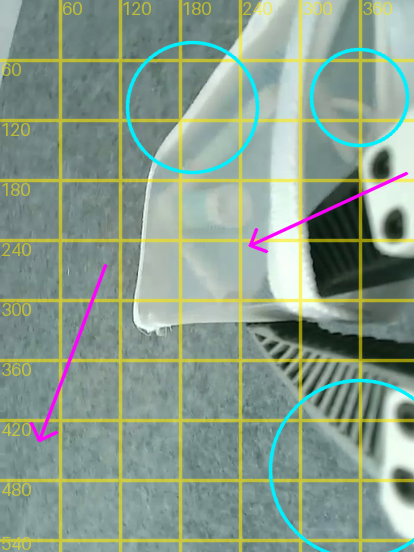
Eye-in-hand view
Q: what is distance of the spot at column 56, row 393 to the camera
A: 35.0 cm.
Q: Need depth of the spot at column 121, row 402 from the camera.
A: 31.4 cm.
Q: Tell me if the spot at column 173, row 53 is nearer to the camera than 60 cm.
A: Yep.
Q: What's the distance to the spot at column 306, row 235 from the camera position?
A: 9.8 cm.
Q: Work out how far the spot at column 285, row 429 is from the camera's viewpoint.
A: 24.9 cm.
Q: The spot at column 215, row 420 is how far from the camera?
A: 27.3 cm.
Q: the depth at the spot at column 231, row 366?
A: 26.9 cm.
